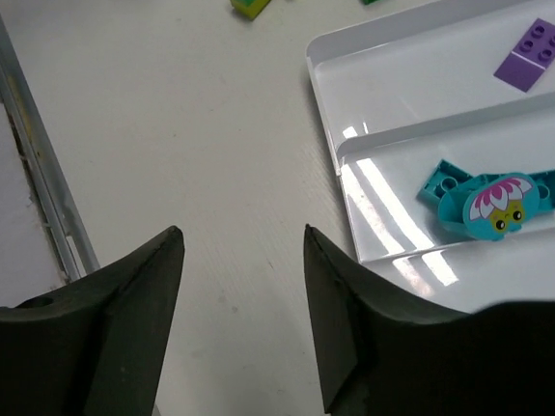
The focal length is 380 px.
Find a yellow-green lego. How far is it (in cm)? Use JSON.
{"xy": [251, 12], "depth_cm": 40.4}
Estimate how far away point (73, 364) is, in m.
0.064
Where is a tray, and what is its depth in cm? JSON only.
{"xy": [411, 98], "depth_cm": 35.4}
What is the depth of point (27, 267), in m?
0.402
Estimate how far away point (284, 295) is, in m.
0.341
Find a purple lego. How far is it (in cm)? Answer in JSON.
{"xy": [544, 39], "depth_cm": 32.1}
